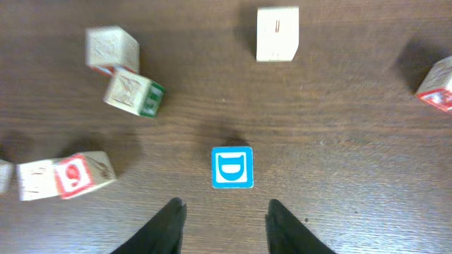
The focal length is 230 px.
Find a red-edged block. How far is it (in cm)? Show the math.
Location: (83, 171)
Edge pixels: (76, 153), (89, 191)
Apparent size = √((89 - 76)² + (191 - 153)²) = 40 px
Physical size ≈ 3.2 cm
Depth = focal length × physical size / apparent size = 230 × 3.2 / 40 = 18.4 cm
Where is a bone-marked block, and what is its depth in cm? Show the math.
Location: (111, 46)
Edge pixels: (112, 26), (112, 75)
Apparent size = 75 - 26 = 49 px
Physical size ≈ 4.1 cm
Depth = focal length × physical size / apparent size = 230 × 4.1 / 49 = 19.2 cm
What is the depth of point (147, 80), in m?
0.182
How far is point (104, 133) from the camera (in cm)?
21.6
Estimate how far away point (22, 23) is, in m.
0.234
